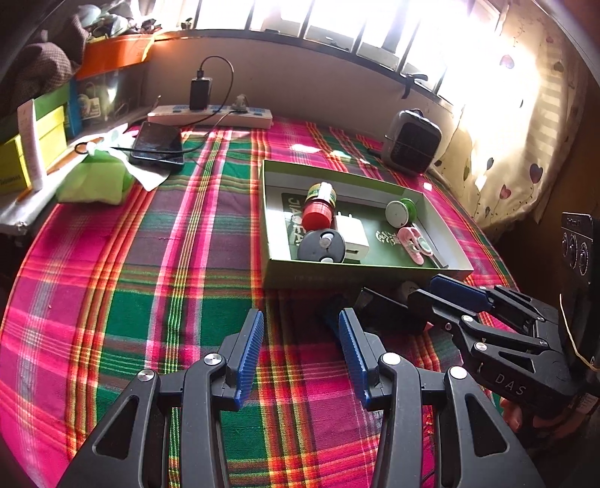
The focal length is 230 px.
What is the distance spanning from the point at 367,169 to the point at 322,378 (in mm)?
367

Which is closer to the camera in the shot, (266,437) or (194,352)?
(266,437)

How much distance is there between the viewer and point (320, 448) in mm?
107

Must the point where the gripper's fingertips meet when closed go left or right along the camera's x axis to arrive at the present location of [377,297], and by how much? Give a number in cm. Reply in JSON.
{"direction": "right", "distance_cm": 5.8}

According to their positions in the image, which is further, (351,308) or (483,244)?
(483,244)

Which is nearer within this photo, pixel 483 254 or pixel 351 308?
pixel 351 308

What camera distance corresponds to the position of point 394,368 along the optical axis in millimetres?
70

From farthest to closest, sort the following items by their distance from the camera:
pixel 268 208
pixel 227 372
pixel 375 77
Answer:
pixel 375 77
pixel 268 208
pixel 227 372

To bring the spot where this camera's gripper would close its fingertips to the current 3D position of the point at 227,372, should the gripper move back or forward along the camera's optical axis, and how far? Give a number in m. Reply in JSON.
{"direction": "back", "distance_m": 0.058}

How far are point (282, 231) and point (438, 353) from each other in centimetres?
19.2

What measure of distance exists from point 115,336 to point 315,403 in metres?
0.146

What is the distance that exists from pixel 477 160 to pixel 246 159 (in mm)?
659

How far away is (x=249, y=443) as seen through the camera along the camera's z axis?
0.334 ft

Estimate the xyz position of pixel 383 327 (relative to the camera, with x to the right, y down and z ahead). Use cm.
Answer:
(6.7, 5.7, 16.8)

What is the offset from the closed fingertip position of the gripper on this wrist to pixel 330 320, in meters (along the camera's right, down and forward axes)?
(0.023, 0.013, 0.032)

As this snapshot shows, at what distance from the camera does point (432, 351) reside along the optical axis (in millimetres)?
175

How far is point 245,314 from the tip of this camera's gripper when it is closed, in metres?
0.049

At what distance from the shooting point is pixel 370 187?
0.947ft

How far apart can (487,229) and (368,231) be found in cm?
60.3

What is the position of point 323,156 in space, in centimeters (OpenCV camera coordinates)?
(4.3, -17.3, 37.8)

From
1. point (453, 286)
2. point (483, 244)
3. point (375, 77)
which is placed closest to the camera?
point (453, 286)

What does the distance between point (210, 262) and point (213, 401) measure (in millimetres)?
134

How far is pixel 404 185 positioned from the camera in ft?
1.316

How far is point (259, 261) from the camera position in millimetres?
193

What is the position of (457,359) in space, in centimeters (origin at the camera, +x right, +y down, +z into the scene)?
(15.8, 10.3, 17.4)

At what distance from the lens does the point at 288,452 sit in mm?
102

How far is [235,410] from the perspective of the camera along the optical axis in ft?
0.212
